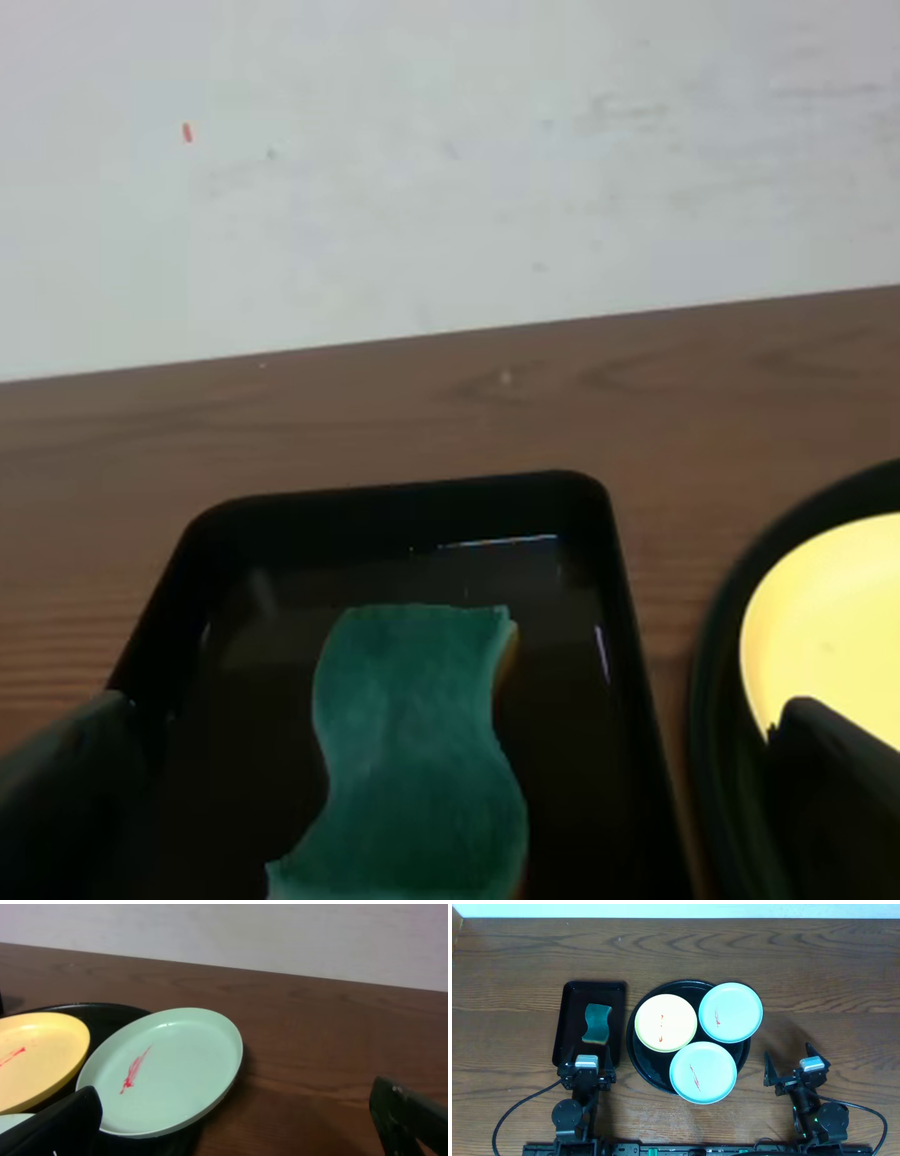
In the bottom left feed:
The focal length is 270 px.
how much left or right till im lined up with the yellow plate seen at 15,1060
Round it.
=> 27 cm to the left
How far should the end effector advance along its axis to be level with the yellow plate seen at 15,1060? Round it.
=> 21 cm
